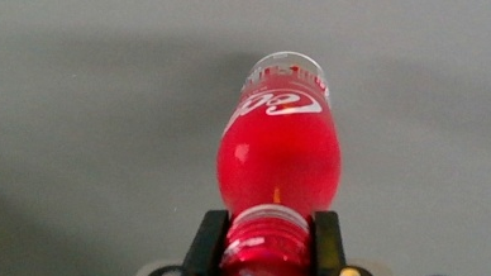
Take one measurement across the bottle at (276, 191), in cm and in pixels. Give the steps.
True size ≈ 4.3 cm
Endpoints: (220, 191), (335, 191)
Size in the image = 335 − 220 = 115 px
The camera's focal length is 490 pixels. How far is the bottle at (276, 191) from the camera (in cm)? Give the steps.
Distance = focal length × true size ÷ size in the image = 490 × 4.3 ÷ 115 = 18.3 cm
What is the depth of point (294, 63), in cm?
28.6
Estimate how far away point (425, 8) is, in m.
0.393
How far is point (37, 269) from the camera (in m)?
0.490
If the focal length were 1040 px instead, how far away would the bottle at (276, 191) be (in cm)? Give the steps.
Distance = focal length × true size ÷ size in the image = 1040 × 4.3 ÷ 115 = 38.9 cm
